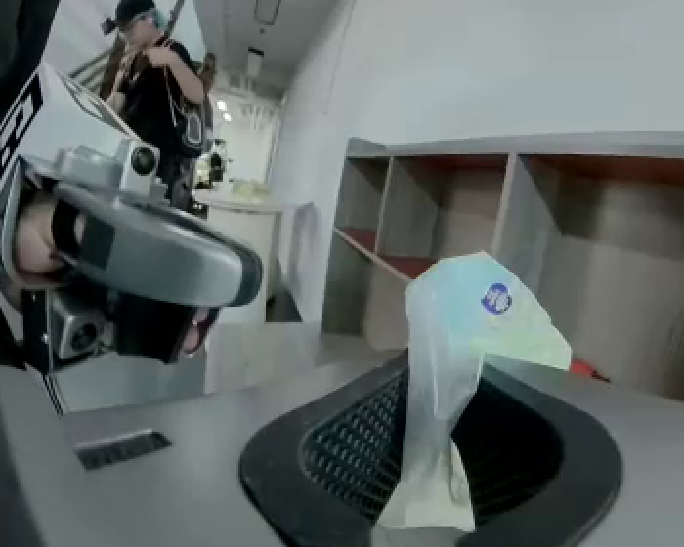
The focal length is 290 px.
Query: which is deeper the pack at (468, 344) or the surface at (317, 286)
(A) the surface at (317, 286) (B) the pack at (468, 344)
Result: A
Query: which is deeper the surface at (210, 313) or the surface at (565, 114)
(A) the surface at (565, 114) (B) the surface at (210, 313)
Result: A
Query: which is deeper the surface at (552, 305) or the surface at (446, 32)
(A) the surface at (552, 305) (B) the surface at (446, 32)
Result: B
